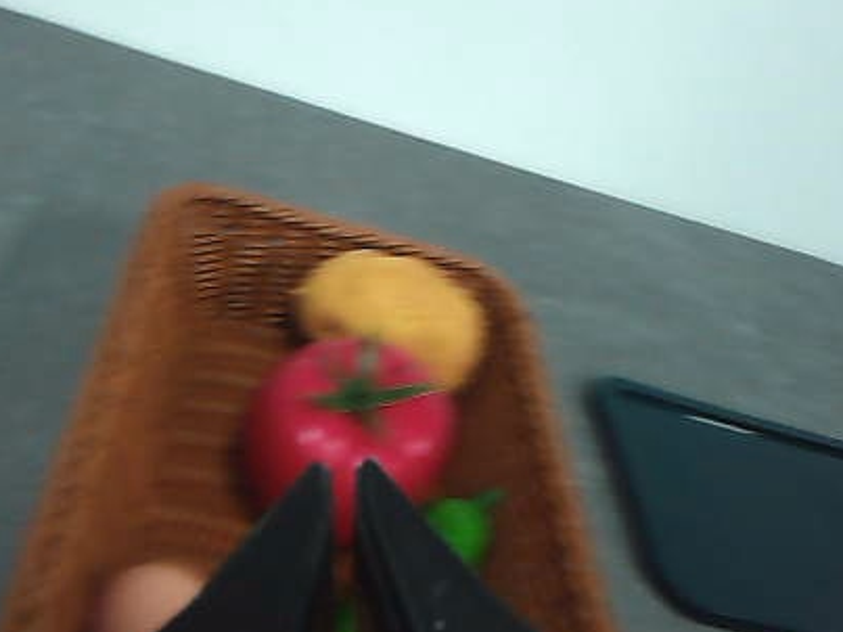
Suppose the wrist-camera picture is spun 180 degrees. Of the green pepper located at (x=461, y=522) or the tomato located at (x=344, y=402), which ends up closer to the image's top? the green pepper
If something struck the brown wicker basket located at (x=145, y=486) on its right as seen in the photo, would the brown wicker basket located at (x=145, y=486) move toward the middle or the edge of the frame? the edge
